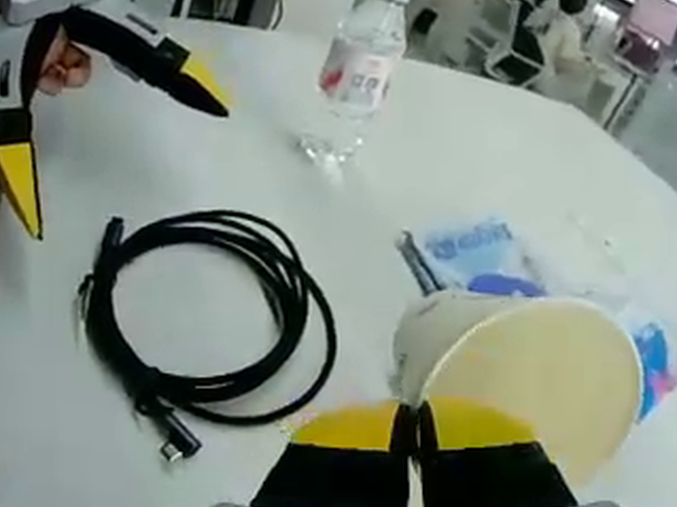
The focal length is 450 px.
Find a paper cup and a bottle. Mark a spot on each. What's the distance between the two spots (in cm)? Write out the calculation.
Paper cup: pixel (557, 363), depth ≈ 11.5 cm
Bottle: pixel (368, 49), depth ≈ 34.1 cm
Gap across the image ≈ 18.0 cm
Depth gap = 34.1 - 11.5 = 22.6 cm
Straight-line distance = √(gap across the image² + depth gap²) = √(18.0² + 22.6²) = 28.9 cm
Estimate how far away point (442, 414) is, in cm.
9.3
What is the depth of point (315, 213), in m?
0.340
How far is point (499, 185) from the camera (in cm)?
52.1
